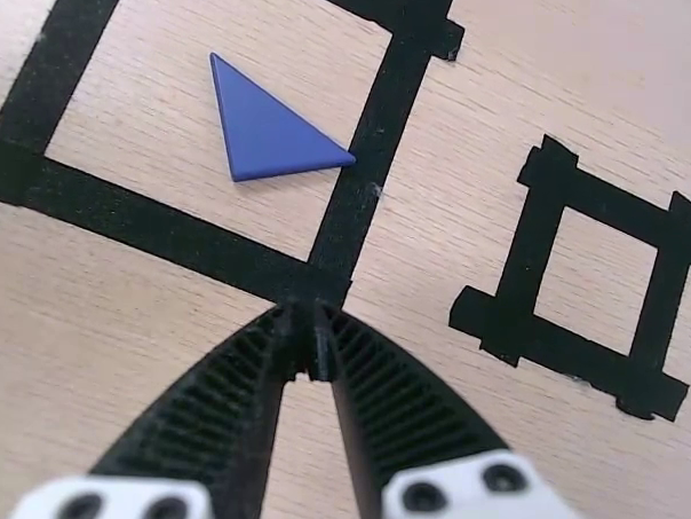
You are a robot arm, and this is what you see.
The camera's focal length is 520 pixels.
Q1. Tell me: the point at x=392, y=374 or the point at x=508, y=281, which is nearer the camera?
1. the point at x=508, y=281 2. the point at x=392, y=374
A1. 2

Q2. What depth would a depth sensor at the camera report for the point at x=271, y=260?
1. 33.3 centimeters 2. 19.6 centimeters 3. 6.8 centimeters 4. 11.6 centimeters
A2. 2

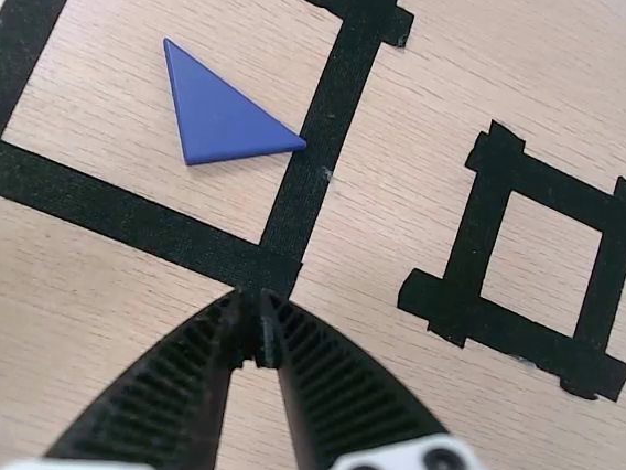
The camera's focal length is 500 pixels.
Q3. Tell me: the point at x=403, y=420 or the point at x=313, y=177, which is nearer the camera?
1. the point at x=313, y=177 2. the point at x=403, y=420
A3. 2

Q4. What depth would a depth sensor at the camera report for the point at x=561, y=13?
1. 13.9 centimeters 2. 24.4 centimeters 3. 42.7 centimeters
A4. 2

